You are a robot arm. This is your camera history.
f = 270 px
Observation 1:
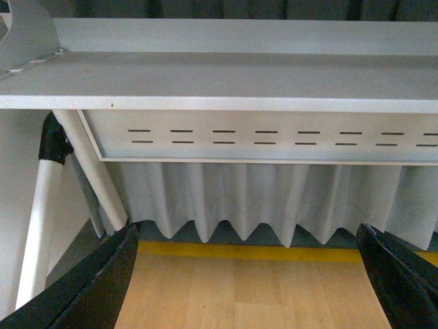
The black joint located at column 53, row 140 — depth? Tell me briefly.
I'd estimate 49.3 centimetres.
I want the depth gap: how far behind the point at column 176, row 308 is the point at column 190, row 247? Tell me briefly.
That's about 13.8 centimetres.
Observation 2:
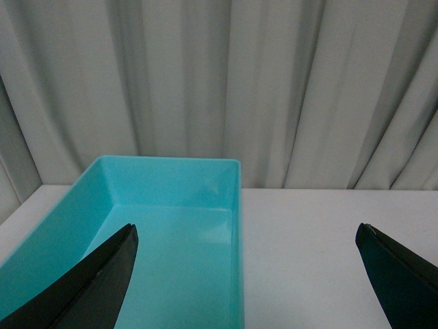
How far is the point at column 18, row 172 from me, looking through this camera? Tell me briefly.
About 50.7 centimetres from the camera.
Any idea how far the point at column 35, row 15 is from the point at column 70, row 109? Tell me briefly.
About 14.5 centimetres.
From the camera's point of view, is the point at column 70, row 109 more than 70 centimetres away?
No
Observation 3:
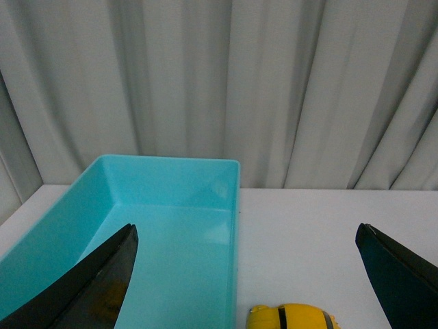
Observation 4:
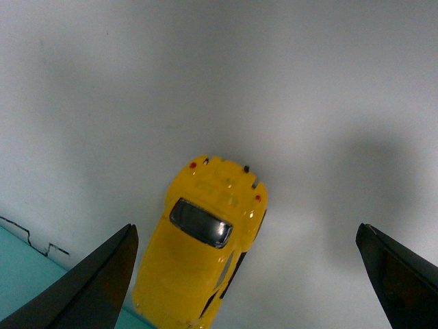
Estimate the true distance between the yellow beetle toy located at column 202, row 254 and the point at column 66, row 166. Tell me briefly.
About 12.9 centimetres.
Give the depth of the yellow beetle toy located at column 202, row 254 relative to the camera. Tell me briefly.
Close to 10.5 centimetres.
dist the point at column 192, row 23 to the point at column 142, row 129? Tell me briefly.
About 6.1 centimetres.
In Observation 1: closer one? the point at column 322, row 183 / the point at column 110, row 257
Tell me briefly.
The point at column 110, row 257 is closer.
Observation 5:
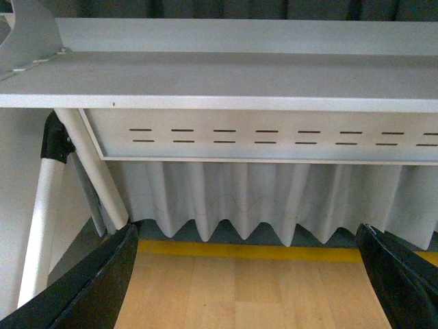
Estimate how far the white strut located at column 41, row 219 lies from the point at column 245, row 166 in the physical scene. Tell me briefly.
45.9 centimetres
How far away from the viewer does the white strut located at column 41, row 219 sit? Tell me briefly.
Somewhere near 48.7 centimetres.
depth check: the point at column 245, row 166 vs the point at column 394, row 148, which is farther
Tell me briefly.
The point at column 245, row 166 is deeper.
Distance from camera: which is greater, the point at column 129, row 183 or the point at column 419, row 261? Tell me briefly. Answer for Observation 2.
My answer is the point at column 129, row 183.
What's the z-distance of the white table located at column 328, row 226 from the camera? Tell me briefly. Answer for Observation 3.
The camera is 47.5 centimetres from the white table located at column 328, row 226.
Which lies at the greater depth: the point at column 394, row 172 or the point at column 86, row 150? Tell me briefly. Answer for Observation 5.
I'd go with the point at column 394, row 172.
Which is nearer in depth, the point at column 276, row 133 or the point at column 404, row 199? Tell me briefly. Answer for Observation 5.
That's the point at column 276, row 133.
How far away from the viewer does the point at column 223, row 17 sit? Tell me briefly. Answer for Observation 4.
It's roughly 12.4 centimetres from the lens.
